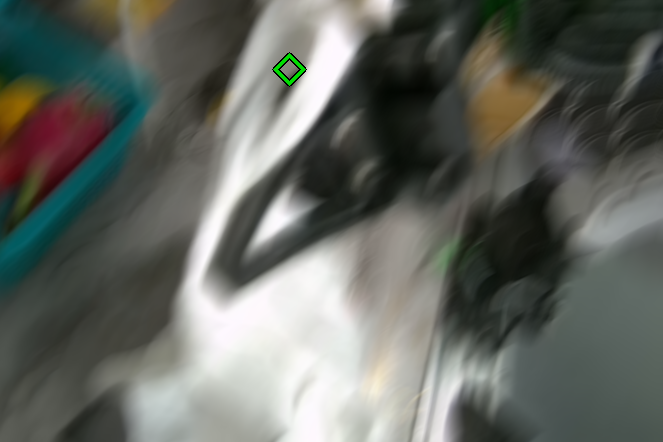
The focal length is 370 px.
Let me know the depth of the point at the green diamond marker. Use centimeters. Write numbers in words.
Twelve centimetres
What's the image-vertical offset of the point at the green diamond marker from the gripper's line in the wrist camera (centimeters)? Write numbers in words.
Up: seven centimetres
